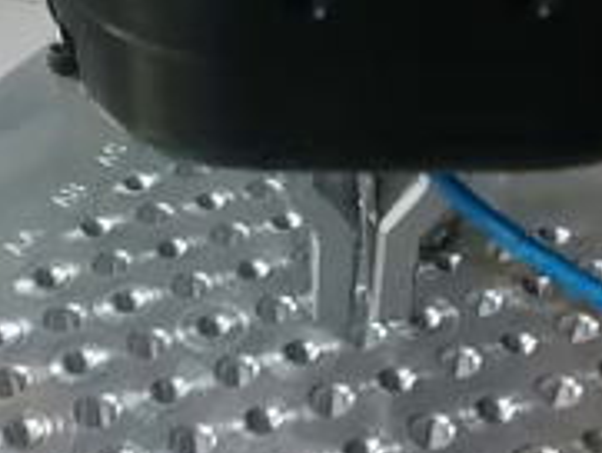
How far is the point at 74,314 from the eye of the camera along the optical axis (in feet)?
0.706

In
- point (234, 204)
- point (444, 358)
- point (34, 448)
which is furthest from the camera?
point (234, 204)

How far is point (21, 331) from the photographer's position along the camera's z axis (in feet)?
0.692

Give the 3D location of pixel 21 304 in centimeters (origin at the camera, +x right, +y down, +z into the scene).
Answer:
(-6.0, 1.7, 21.7)

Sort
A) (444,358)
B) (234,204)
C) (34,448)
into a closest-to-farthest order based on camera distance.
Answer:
(34,448)
(444,358)
(234,204)

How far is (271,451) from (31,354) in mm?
55

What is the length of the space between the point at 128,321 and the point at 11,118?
9.2cm

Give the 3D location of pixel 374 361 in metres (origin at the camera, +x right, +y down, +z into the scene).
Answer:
(0.015, 0.028, 0.207)

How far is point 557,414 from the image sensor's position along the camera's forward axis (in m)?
0.197

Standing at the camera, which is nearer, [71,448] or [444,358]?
[71,448]

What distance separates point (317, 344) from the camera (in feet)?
0.688

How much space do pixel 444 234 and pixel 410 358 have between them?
4.2 centimetres

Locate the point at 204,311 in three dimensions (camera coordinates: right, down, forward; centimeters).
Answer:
(-2.1, 1.8, 21.7)

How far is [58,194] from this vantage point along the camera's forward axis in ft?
0.818

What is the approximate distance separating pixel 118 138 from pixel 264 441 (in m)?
0.112

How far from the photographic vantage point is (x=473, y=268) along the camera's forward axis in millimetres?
231

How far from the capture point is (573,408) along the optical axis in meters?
0.198

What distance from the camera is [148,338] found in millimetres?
211

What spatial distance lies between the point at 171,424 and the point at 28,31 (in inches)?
67.83

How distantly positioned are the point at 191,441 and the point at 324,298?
4.2cm

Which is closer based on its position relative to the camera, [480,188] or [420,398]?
[420,398]

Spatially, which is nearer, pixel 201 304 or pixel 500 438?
pixel 500 438

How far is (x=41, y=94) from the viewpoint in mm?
288
